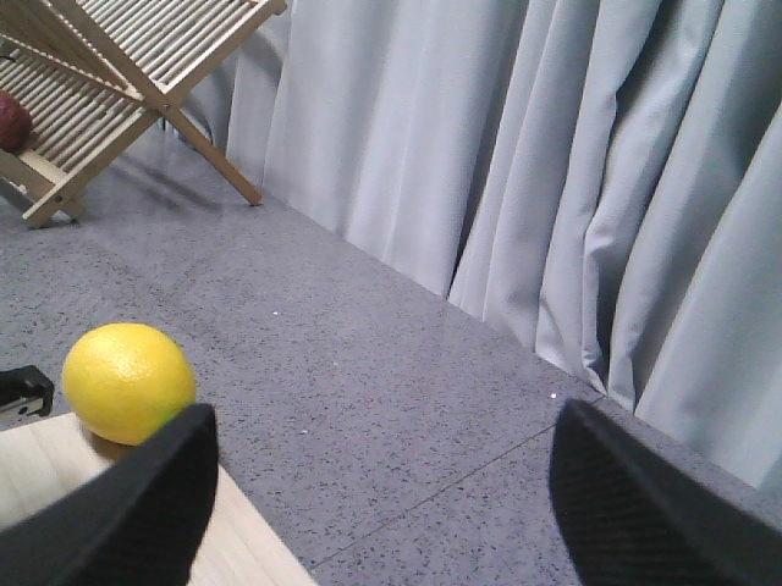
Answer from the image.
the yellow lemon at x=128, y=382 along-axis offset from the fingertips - 19.0 centimetres.
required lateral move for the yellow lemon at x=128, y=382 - Left.
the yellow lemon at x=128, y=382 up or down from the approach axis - Down.
